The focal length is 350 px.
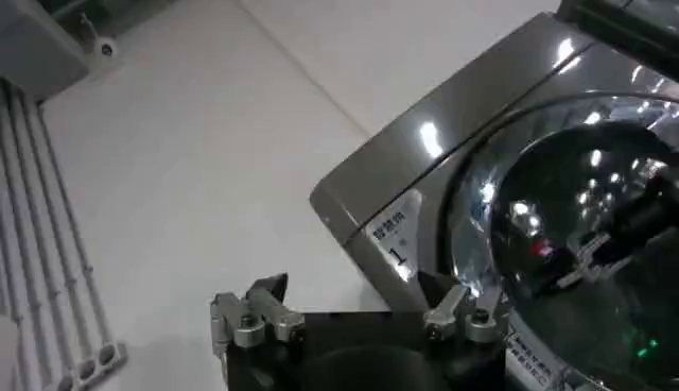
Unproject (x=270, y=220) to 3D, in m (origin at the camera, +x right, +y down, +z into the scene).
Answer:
(-0.319, 0.092, 1.587)

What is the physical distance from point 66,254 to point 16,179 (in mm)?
673

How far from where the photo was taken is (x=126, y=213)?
1.77m

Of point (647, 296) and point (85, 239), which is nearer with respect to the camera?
point (647, 296)

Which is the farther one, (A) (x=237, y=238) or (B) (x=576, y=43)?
(A) (x=237, y=238)

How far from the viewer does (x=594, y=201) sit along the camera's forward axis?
2.020 ft

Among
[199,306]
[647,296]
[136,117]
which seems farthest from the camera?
[136,117]

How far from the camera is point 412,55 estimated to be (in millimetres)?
1818

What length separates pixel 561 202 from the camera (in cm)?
62.9

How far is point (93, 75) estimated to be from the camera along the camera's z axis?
7.584ft

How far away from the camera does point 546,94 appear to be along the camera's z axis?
0.66 m

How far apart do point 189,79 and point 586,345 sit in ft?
7.36

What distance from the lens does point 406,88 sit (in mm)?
1737

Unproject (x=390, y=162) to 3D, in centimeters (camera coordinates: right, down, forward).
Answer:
(9.8, -7.4, 68.3)

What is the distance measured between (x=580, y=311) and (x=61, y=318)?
1.98 metres

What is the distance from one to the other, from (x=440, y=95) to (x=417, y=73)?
1.15 meters

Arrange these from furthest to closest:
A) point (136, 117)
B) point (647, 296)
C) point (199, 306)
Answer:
point (136, 117)
point (199, 306)
point (647, 296)

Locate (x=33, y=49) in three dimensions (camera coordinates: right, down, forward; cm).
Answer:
(-186.0, -91.1, 211.1)

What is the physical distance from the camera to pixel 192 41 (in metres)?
2.25

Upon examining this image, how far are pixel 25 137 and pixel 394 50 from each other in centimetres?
225.8

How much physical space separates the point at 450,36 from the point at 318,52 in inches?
28.01

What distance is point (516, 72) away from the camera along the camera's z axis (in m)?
0.69
